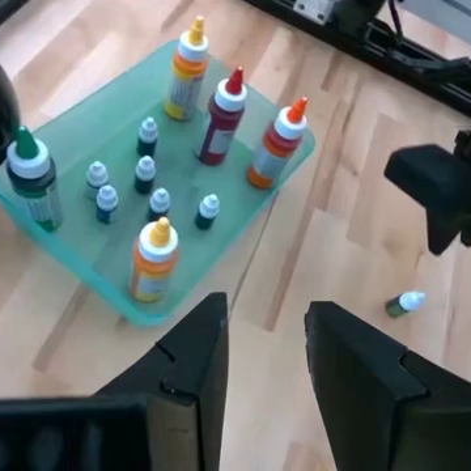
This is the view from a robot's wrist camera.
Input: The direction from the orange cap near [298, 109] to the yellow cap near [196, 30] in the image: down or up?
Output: Up.
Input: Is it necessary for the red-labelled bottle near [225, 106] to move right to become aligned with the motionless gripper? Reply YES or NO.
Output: YES.
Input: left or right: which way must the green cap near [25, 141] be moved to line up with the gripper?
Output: Right.
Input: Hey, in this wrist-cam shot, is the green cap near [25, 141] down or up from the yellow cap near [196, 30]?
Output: Down.
